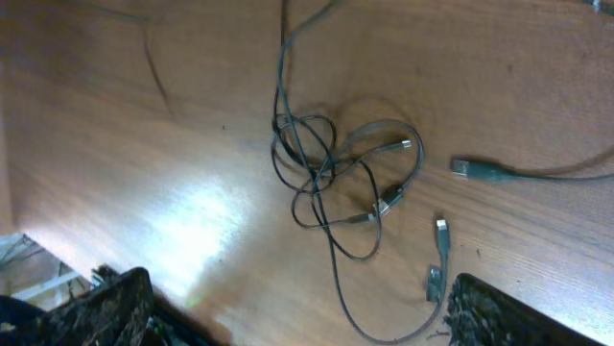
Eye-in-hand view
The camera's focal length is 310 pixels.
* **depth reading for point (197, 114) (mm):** 414
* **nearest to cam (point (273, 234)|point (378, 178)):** point (378, 178)
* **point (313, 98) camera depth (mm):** 334
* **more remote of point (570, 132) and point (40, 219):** point (40, 219)
